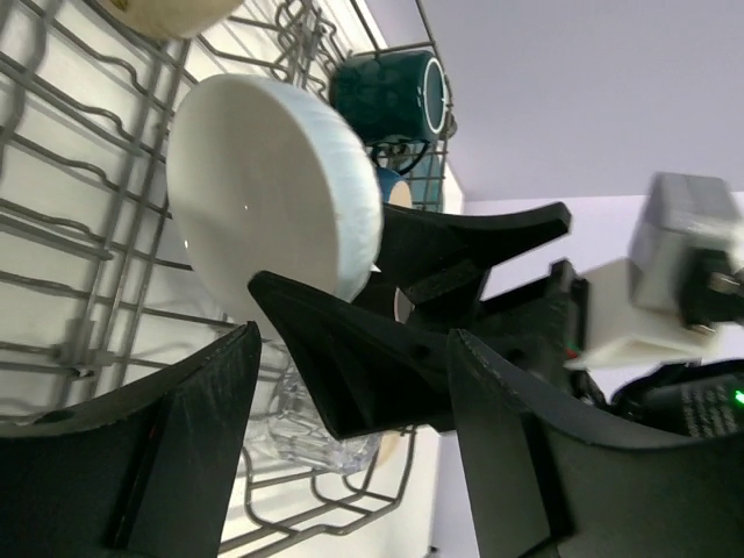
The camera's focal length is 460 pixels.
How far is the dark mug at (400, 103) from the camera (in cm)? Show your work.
Physical span ≈ 10.8 cm
Edges: (363, 54), (432, 144)
Span in pixels = √((432 − 363)² + (144 − 54)²) = 113 px
Depth = focal length × physical span ÷ span in pixels = 460 × 10.8 ÷ 113 = 44.0 cm
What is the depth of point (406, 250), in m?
0.247
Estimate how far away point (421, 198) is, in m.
0.494
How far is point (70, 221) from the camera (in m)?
0.217
